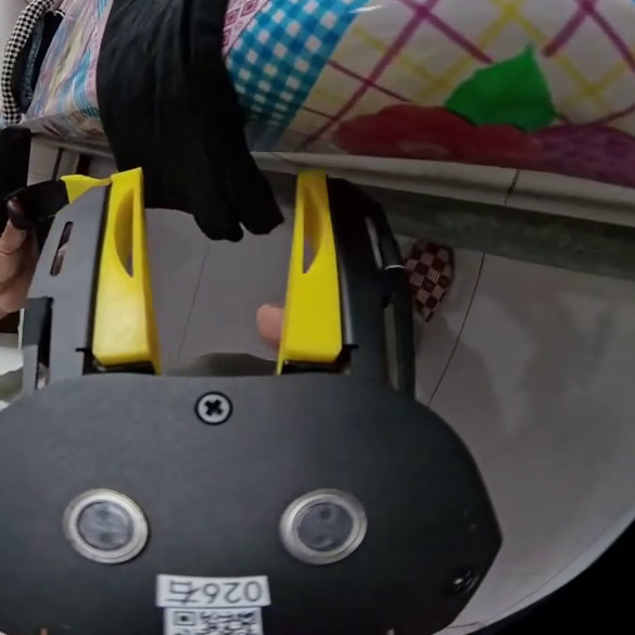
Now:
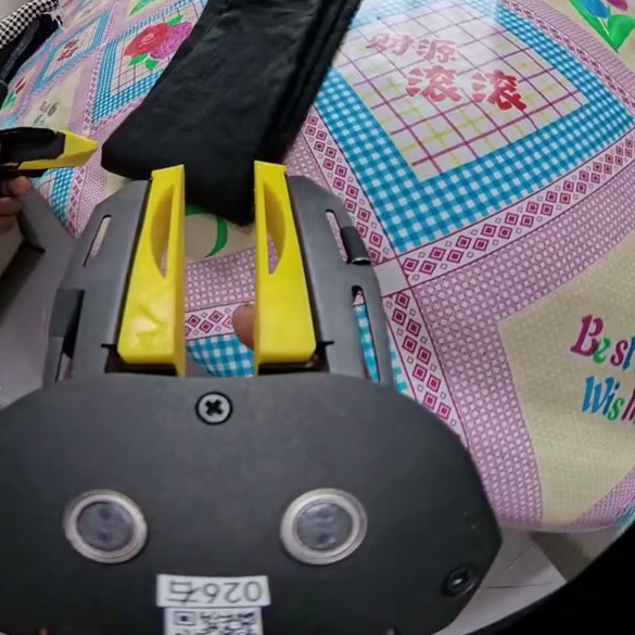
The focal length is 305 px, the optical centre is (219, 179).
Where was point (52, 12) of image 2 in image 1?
[45, 10]
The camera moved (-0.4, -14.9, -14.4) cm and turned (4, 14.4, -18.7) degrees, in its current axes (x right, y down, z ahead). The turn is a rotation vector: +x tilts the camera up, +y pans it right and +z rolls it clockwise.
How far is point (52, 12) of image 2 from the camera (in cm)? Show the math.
Same point in image 1: (45, 10)
Lens distortion: too large to triangulate
Depth by eye ~ 97.1 cm
